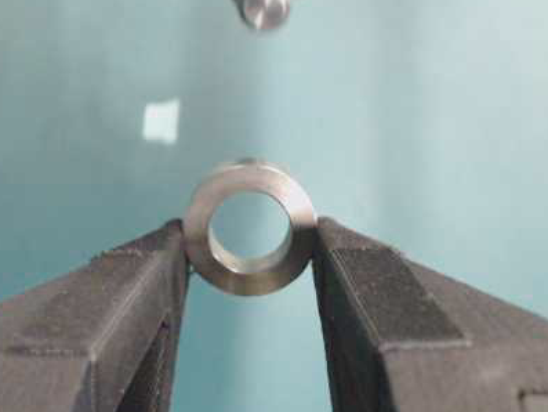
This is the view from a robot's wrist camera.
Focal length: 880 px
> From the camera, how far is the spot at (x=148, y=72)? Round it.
31 centimetres
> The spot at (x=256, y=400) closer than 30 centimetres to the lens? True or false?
true
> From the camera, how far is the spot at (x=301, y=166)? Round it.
30 centimetres
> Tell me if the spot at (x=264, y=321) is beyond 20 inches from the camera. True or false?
false
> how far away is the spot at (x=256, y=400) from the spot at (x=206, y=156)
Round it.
9 centimetres
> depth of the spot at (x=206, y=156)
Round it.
30 centimetres
